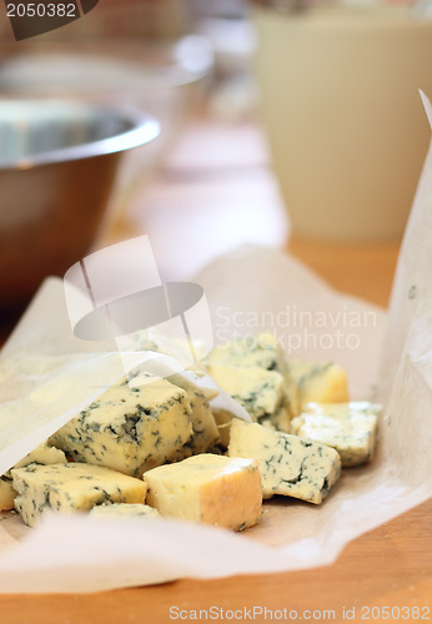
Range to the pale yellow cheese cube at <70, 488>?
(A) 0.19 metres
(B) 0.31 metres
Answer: B
